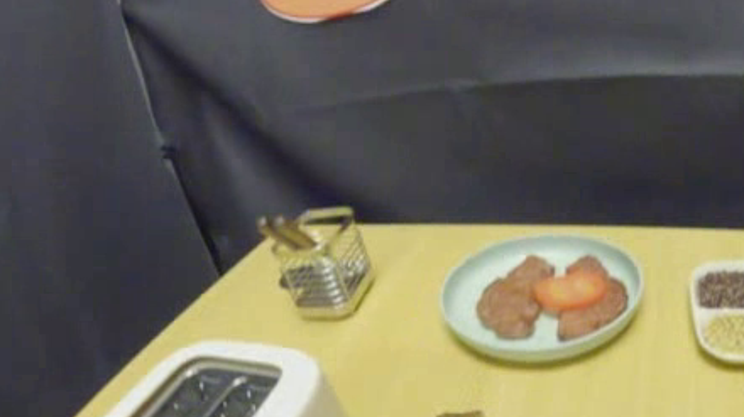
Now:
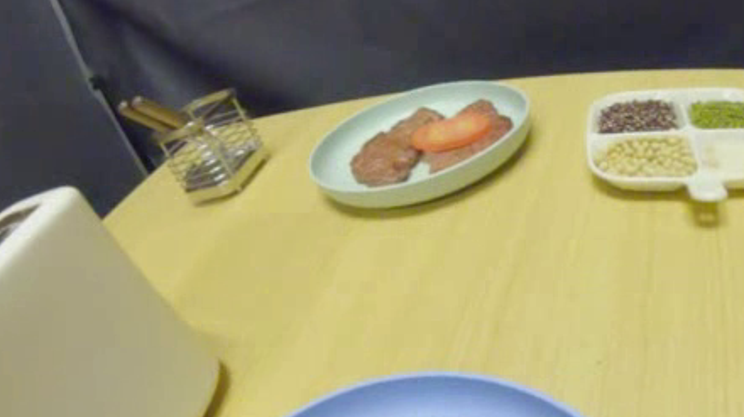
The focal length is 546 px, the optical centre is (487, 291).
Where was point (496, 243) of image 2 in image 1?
[626, 405]
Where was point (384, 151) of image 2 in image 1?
[508, 300]
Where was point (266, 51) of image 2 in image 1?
[356, 155]
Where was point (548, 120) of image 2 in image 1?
[652, 285]
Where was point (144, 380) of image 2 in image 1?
out of view
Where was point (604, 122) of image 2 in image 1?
[703, 294]
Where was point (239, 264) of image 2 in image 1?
[378, 396]
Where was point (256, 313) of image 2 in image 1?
out of view
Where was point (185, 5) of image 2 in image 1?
[277, 93]
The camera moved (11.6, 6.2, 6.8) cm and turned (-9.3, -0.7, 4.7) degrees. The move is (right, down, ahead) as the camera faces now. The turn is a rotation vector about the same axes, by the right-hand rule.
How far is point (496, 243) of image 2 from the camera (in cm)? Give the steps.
Match in image 1: (626, 405)
Lens distortion: too large to triangulate
Depth ≈ 35.8 cm
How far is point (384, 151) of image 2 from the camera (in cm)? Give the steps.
Match in image 1: (508, 300)
Lens distortion: too large to triangulate
Depth ≈ 46.9 cm
